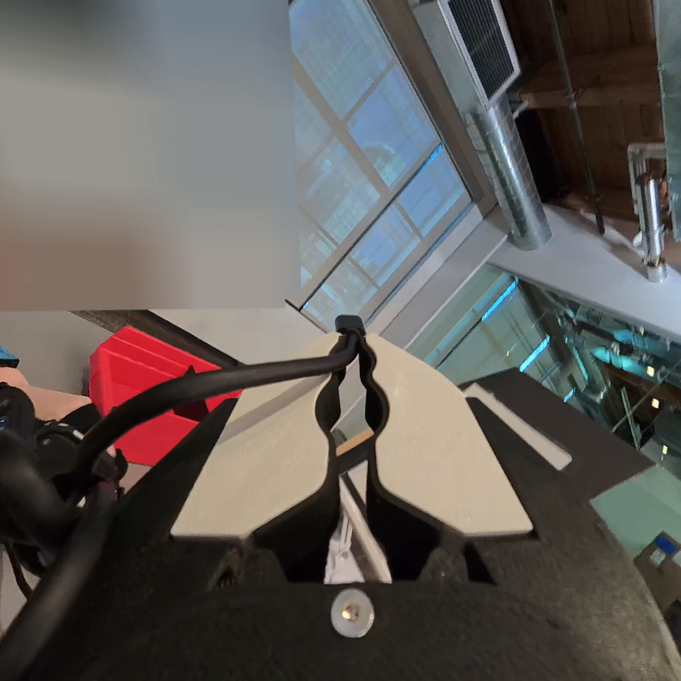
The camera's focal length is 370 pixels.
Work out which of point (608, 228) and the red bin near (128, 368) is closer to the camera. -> The red bin near (128, 368)
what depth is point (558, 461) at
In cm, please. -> Roughly 49.6cm
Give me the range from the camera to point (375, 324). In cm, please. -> Roughly 393.2cm
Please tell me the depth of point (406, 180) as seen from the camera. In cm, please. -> Roughly 346.6cm
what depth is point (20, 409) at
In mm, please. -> Roughly 307mm
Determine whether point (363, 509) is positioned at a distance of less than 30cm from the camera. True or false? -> False
